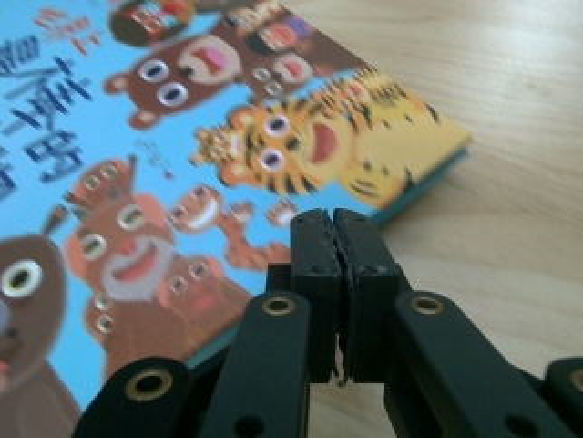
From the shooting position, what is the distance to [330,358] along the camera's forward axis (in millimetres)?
74

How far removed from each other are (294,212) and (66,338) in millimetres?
74

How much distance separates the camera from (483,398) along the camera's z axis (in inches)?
1.86

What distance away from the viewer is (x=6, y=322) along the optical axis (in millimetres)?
115

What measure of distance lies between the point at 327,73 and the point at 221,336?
10.3 cm

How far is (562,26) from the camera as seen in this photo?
0.180m

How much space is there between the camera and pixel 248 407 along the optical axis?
1.86 inches

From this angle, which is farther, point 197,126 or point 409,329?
point 197,126

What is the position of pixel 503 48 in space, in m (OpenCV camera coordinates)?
(0.096, -0.077, 0.177)

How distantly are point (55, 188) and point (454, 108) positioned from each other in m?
0.156

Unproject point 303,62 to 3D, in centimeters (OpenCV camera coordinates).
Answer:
(0.5, -6.1, 15.6)

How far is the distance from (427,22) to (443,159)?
4.04 inches

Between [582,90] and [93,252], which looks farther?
[582,90]

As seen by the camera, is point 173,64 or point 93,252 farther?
point 173,64

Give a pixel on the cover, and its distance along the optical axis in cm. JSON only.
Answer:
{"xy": [121, 172], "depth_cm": 13.8}

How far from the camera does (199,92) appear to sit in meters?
0.154

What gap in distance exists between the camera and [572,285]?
12.2cm

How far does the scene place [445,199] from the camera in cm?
14.2
